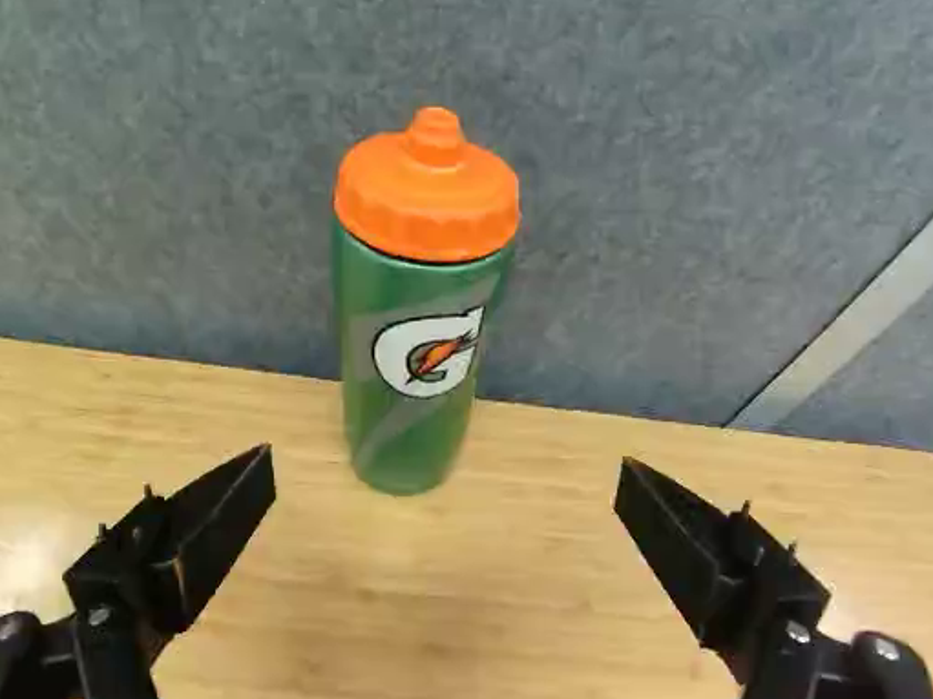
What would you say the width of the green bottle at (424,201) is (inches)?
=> It's about 2.6 in across.
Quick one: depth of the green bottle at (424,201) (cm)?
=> Estimated at 14.3 cm.
